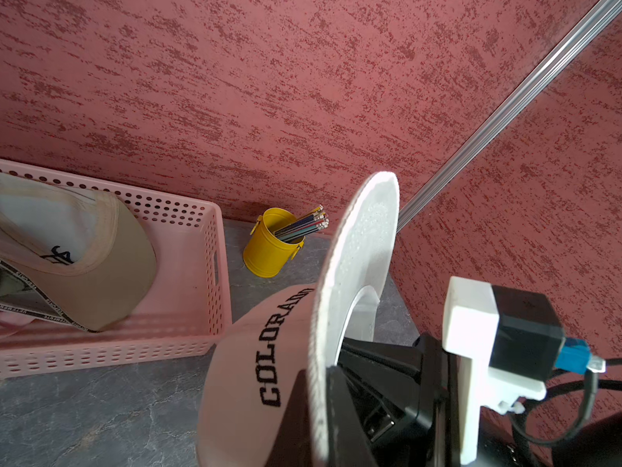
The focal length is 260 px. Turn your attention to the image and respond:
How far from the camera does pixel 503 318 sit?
0.385 ft

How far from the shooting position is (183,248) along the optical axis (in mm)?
516

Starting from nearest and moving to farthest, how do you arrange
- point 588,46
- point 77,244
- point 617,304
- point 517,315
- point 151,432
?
point 517,315 → point 151,432 → point 77,244 → point 617,304 → point 588,46

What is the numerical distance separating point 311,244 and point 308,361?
0.654 m

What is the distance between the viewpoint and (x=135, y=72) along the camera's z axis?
0.385m

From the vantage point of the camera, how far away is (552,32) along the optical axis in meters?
0.535

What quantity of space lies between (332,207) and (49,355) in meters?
0.605

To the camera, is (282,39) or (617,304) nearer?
(282,39)

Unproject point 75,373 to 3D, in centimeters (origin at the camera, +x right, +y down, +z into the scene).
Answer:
(-29.5, 16.4, 33.9)

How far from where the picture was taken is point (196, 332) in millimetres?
437

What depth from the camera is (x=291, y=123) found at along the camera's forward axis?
51.5cm

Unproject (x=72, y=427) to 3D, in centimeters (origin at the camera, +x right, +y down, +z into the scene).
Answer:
(-27.3, 20.8, 31.0)

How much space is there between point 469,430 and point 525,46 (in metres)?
0.720

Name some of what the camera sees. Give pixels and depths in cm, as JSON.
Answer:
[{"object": "pink basket", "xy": [207, 259], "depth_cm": 50.2}, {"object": "yellow pencil cup", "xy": [268, 250], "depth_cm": 52.7}]

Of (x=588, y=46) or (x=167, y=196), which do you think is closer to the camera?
(x=167, y=196)

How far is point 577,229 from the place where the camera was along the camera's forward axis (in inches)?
21.02

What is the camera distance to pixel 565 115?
57.0cm

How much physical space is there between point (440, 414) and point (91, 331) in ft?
1.275
